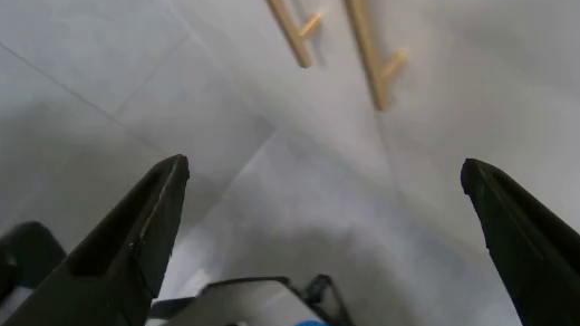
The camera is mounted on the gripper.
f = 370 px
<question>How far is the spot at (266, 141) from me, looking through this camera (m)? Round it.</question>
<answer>Looks like 0.95m.</answer>
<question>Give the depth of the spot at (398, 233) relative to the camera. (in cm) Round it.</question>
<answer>Around 75cm.</answer>
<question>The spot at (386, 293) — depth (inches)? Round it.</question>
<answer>The camera is 28in from the spot at (386, 293).</answer>
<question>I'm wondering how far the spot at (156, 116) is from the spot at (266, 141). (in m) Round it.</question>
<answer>Somewhere around 0.31m.</answer>
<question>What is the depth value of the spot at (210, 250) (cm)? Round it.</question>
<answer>About 92cm from the camera.</answer>
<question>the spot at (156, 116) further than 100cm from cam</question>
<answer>no</answer>
